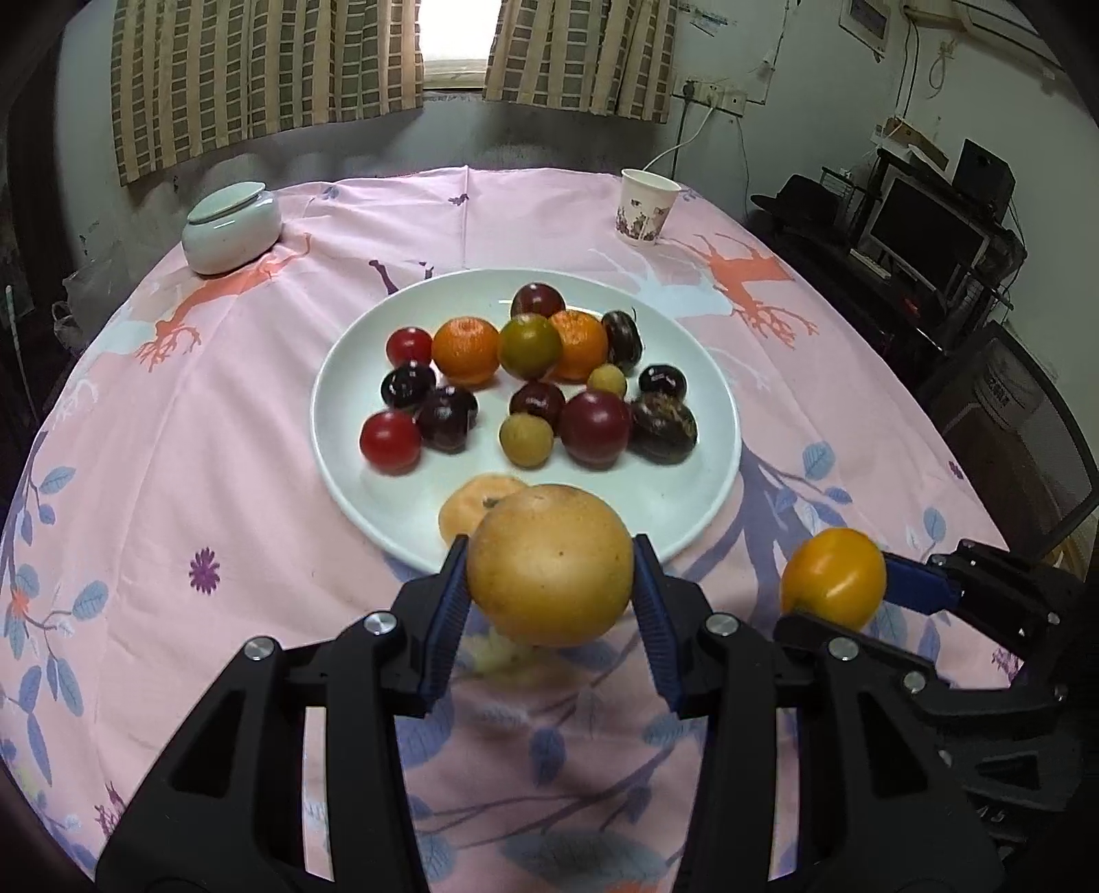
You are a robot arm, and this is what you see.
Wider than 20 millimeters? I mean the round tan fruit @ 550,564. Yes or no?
yes

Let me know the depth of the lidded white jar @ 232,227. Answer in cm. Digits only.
33.2

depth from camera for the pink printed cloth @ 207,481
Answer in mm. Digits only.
200

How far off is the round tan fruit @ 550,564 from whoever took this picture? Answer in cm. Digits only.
9.8

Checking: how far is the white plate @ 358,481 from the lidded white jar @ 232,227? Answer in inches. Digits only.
15.4

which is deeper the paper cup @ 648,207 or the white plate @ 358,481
paper cup

